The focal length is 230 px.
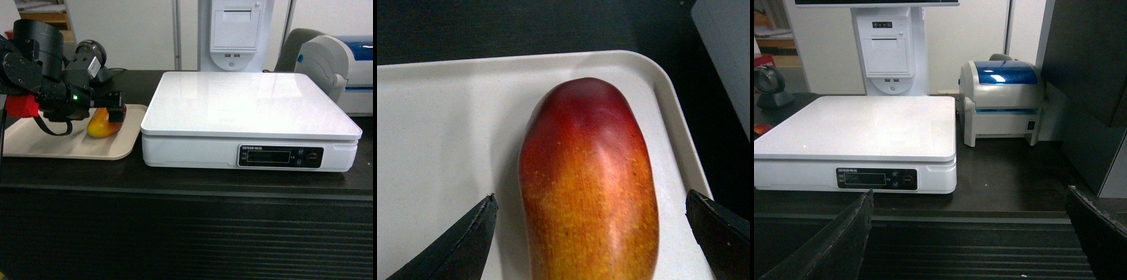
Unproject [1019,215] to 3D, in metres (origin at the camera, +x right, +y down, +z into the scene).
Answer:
(0.124, 0.117, 0.390)

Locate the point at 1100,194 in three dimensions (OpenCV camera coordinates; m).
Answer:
(0.270, 0.085, 0.405)

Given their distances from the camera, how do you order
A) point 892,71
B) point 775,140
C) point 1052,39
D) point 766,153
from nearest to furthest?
point 766,153, point 775,140, point 1052,39, point 892,71

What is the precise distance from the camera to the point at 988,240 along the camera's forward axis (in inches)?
16.40

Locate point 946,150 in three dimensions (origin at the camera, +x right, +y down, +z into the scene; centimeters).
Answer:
(0.2, 0.8, 38.2)

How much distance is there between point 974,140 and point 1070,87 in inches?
9.27

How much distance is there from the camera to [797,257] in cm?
6.7

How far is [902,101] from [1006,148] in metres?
0.275

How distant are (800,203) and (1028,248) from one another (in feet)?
1.339

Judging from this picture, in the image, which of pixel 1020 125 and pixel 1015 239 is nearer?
pixel 1015 239

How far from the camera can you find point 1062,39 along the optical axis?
1.338 feet

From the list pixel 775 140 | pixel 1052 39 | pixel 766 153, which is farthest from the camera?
pixel 1052 39

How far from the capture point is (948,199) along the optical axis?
1.342 feet

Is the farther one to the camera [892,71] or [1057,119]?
[892,71]

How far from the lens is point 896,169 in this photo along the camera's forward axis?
1.225ft

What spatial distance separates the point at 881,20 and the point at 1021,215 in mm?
527

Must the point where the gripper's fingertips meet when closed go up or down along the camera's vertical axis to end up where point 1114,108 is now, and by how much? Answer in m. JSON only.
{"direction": "up", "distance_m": 0.067}

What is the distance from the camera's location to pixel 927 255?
43.3 cm

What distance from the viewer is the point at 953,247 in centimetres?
42.4

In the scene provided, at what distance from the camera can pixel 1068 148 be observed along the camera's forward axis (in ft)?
1.671

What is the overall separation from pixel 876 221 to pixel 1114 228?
0.377 m

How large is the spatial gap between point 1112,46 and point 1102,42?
24mm

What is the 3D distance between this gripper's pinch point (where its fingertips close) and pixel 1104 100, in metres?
0.283

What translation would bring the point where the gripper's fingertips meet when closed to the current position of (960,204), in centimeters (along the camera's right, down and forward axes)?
(1.8, 7.6, 30.0)

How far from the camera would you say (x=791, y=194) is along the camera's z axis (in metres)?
0.414

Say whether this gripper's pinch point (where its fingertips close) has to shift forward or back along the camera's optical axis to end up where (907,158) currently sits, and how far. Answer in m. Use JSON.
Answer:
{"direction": "forward", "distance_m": 0.267}

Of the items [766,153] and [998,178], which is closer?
[766,153]
